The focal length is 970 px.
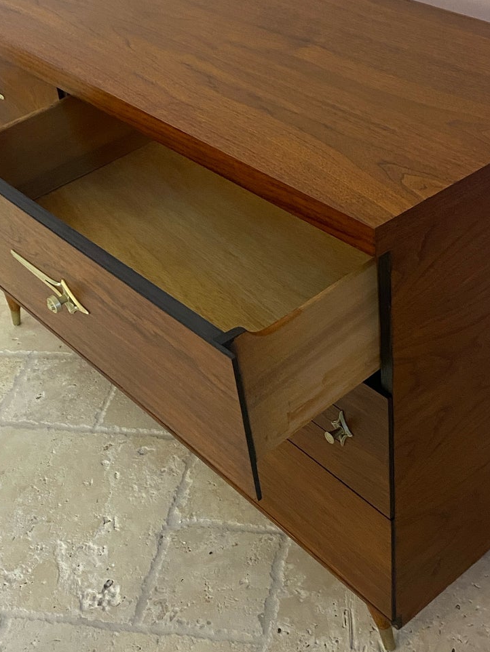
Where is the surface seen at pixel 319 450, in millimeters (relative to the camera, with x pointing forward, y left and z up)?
(1104, -84, -140)

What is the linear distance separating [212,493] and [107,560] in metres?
0.18

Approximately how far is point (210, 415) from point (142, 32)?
0.54 m

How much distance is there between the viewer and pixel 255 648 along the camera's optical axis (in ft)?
4.14

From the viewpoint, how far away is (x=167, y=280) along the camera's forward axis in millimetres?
1196

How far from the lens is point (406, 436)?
995 millimetres

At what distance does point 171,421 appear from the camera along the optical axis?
1.09 m

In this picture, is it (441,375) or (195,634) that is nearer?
(441,375)

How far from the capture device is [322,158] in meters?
0.92

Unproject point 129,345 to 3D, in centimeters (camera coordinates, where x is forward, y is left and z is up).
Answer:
(106, 12, -2)

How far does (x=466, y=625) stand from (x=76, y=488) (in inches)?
24.2

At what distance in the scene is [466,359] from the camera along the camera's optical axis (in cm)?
100

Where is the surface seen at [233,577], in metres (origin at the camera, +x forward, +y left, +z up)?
(1.35, 0.02, -0.34)

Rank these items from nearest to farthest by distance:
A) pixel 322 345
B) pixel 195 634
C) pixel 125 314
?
pixel 322 345 → pixel 125 314 → pixel 195 634

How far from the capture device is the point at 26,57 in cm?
120

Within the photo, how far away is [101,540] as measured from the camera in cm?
143

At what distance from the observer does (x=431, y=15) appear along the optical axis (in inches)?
46.8

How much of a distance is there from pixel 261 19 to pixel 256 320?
399mm

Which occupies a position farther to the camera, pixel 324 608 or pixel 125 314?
pixel 324 608

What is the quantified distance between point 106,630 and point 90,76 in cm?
72

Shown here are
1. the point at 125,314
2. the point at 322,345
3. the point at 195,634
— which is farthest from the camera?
the point at 195,634

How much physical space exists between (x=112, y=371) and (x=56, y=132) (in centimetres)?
36

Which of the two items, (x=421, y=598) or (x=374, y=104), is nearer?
(x=374, y=104)
